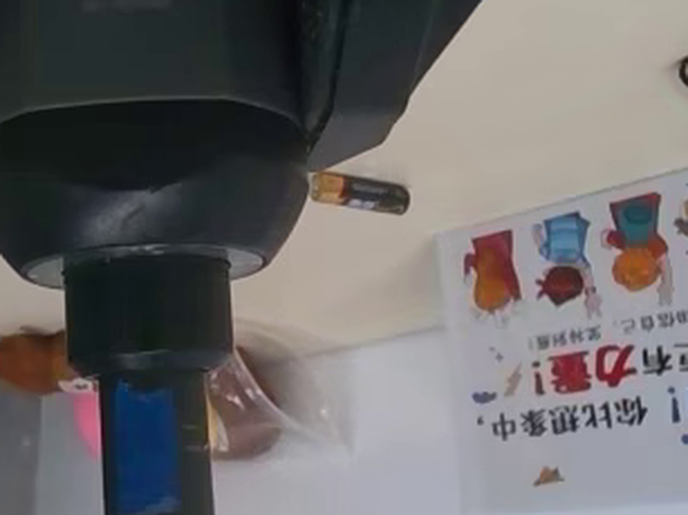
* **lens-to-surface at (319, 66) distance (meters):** 0.076
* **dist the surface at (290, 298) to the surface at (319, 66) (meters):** 0.527
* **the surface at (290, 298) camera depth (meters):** 0.600
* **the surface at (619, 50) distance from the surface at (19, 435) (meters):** 0.752
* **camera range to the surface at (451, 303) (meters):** 0.491
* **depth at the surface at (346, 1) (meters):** 0.067
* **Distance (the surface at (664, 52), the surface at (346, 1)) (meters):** 0.312
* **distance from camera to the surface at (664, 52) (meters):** 0.349
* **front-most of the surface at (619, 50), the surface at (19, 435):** surface at (619, 50)
